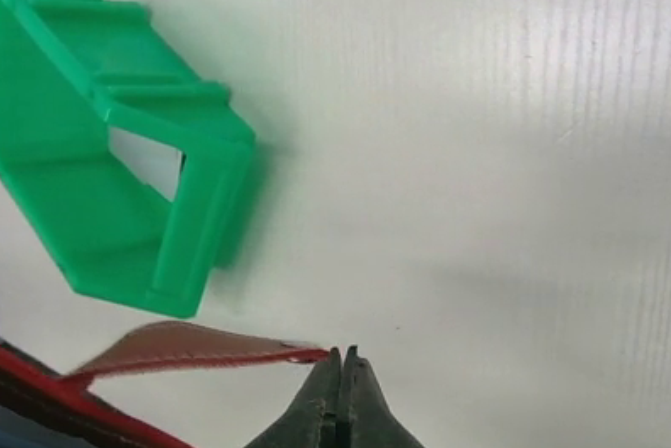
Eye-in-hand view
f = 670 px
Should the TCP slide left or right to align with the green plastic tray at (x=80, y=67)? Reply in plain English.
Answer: Looks like left.
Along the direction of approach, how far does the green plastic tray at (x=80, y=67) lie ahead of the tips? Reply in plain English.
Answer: About 20 centimeters along the axis.
